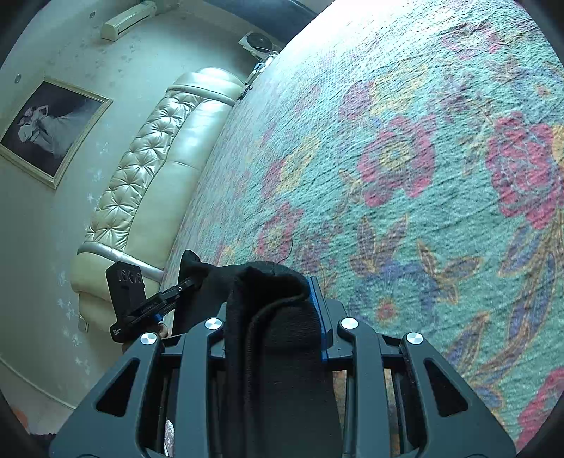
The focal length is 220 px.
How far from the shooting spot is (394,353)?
0.200 ft

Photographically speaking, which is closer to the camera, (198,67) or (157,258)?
(157,258)

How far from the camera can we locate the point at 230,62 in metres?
1.761

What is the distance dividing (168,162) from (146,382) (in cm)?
138.2

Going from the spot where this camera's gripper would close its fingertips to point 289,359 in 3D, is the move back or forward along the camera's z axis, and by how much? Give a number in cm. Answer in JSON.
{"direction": "back", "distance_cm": 5.8}

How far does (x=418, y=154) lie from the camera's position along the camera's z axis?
5.22 inches

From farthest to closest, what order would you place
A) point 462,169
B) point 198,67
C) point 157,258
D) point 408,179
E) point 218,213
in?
point 198,67 → point 157,258 → point 218,213 → point 408,179 → point 462,169

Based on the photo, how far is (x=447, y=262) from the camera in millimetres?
92

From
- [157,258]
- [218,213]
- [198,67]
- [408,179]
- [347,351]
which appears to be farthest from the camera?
[198,67]

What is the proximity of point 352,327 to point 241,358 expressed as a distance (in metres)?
0.043

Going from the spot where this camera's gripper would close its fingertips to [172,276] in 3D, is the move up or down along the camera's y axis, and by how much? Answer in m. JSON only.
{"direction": "down", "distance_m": 0.180}

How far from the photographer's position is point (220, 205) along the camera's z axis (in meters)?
0.557

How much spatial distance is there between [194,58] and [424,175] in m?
2.408

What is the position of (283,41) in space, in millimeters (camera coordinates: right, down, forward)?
(14, -2306, 1979)

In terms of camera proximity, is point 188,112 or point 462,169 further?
point 188,112

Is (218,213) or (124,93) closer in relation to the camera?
(218,213)

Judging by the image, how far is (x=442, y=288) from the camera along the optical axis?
0.090 meters

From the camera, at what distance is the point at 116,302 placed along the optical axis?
0.764ft

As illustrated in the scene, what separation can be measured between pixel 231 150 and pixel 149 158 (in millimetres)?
773

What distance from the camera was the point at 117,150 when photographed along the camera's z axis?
3.808ft

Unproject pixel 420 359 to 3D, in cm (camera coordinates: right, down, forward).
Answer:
(4.7, 4.5, 5.2)

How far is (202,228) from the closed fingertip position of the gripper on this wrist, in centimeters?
56.9

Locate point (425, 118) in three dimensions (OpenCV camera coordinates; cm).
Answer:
(11.8, -8.8, 13.3)

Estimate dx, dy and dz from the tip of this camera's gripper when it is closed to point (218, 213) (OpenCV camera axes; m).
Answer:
(-0.169, -0.067, 0.414)

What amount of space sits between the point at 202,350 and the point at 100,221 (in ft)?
4.388

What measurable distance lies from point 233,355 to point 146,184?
4.358 ft

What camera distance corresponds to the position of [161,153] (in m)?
1.169
